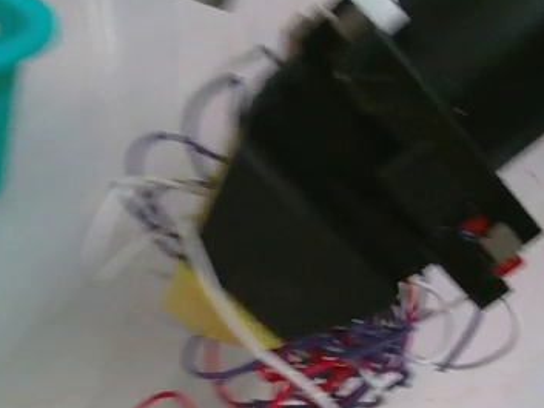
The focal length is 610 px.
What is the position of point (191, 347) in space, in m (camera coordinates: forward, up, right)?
(0.291, -0.069, -0.039)

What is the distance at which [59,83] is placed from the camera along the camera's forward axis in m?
0.438

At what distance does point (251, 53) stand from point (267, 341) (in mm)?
375

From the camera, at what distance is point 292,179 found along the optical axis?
14.3 cm

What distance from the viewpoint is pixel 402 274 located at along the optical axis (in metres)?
0.153

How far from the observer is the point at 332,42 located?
5.46 inches

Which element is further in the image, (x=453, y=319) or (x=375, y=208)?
(x=453, y=319)

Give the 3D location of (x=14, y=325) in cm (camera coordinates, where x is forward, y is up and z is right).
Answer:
(28.8, -5.8, -12.2)

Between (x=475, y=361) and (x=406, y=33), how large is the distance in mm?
218

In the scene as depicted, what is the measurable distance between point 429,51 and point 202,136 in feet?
0.954

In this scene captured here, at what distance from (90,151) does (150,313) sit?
13.3 centimetres

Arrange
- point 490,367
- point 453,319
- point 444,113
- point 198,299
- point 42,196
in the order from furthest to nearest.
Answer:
1. point 42,196
2. point 453,319
3. point 490,367
4. point 198,299
5. point 444,113

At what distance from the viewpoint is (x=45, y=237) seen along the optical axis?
33.1 centimetres

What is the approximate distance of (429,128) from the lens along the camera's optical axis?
116mm

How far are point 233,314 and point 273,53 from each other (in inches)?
14.71

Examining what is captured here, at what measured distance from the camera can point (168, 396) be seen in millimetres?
270

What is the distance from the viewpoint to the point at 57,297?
30.2 cm

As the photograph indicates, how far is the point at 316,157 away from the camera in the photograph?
0.472 feet

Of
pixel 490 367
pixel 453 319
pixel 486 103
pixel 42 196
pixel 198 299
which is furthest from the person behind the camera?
pixel 42 196

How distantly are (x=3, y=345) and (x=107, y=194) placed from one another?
112 millimetres

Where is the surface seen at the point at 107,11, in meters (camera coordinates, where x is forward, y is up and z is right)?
(0.523, 0.158, -0.136)

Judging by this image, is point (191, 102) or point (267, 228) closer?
point (267, 228)

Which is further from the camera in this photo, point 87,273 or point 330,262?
point 87,273
